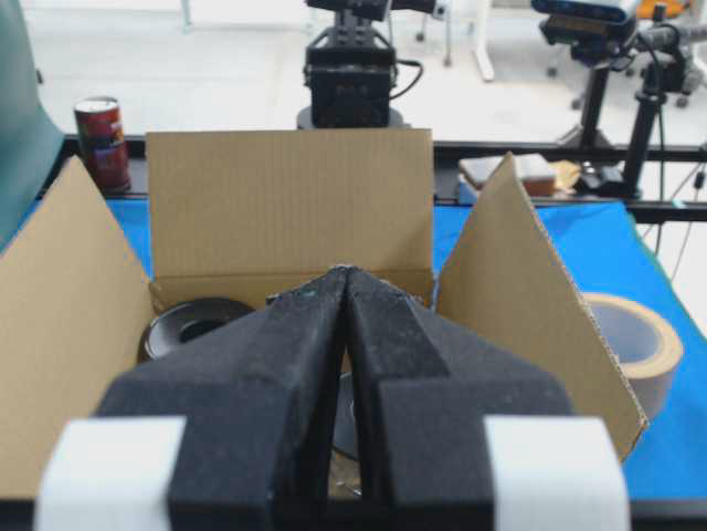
- How far off is point <435, 389> from whoever took this picture?
- approx. 2.9 inches
- In terms of distance from the camera, does the red can exceed point <236, 278>?
- yes
